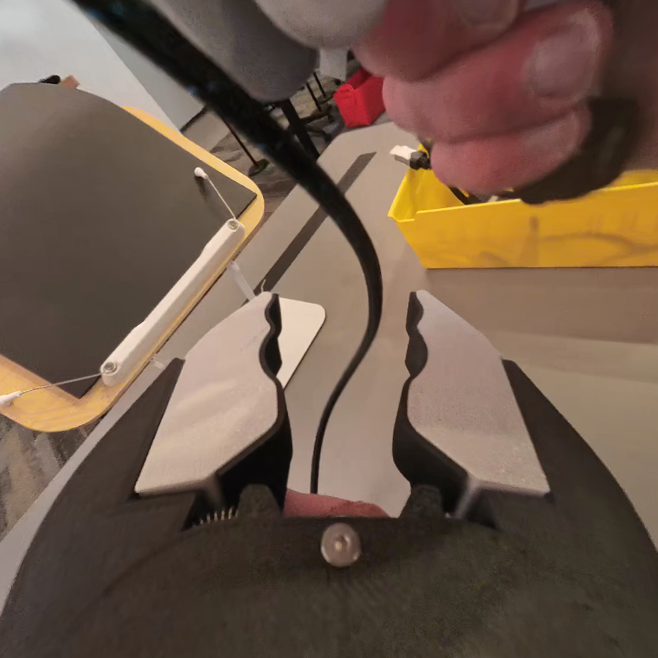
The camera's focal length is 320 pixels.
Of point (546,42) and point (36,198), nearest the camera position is point (546,42).
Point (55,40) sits 130.4 inches from the camera.
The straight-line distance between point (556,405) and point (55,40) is 203.2 inches.
